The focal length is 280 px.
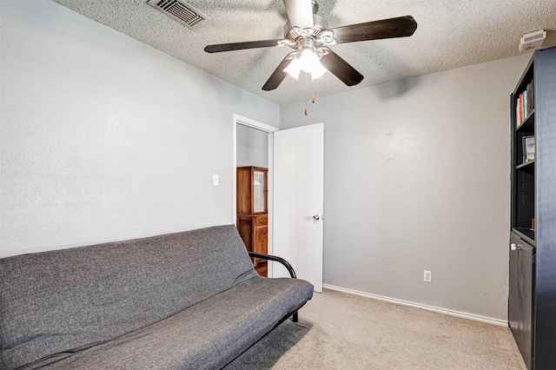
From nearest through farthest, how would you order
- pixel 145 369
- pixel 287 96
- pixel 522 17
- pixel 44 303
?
pixel 145 369 < pixel 44 303 < pixel 522 17 < pixel 287 96

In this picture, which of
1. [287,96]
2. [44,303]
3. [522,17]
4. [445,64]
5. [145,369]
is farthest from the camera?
[287,96]

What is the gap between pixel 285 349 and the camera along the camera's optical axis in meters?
2.09

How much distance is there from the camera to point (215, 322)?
5.33 feet

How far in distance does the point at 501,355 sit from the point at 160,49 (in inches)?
139

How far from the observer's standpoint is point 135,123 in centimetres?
217

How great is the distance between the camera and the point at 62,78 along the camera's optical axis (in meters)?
1.79

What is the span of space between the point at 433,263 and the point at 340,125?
5.87ft

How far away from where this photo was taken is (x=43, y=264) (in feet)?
4.98

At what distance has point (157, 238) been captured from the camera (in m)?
2.13

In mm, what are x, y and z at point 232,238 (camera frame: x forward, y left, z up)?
(2646, 432, -507)

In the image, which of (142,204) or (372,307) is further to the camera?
(372,307)

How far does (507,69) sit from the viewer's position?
246 cm

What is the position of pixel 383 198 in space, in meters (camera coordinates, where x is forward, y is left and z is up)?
(3.05, -1.15, -0.15)

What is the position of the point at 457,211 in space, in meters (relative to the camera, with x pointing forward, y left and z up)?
(2.67, -1.71, -0.25)

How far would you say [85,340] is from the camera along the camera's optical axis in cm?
147

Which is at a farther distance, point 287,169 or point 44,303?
point 287,169

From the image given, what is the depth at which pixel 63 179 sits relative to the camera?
1.77 m

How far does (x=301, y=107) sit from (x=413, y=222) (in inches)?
76.6

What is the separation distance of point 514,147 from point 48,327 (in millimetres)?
3446

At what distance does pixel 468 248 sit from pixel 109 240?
306cm

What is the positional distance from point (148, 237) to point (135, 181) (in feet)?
1.45

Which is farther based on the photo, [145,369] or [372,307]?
[372,307]
